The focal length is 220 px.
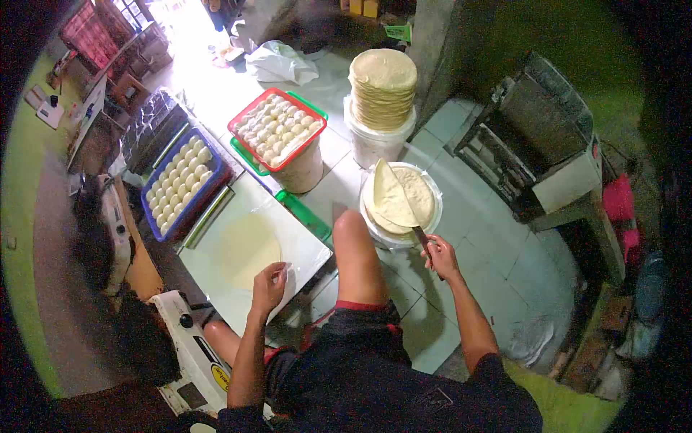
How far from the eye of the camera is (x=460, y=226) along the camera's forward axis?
1.003 m

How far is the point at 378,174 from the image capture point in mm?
649

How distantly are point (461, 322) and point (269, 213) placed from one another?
57.3 centimetres

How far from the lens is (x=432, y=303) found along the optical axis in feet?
3.211

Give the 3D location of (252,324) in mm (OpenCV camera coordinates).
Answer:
(-177, 220, 389)

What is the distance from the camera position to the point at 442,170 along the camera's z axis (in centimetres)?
110.4

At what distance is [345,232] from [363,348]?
31.0 cm

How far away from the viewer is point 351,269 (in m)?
0.544

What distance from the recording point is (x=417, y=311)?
0.971 m

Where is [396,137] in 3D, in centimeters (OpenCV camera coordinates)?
(22.7, -31.9, 83.2)

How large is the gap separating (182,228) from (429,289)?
1082 mm

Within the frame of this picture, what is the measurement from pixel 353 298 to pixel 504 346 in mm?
1024

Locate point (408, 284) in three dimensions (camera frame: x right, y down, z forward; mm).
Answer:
(329, 325, 1002)

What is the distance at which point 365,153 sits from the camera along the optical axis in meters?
1.008

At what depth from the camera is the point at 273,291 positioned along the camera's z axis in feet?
1.488

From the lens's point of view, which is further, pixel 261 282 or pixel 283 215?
pixel 283 215

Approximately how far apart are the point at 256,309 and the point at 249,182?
1.309 ft

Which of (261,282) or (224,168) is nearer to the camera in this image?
(261,282)

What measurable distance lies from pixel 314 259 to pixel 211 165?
434 millimetres

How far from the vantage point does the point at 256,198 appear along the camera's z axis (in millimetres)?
636
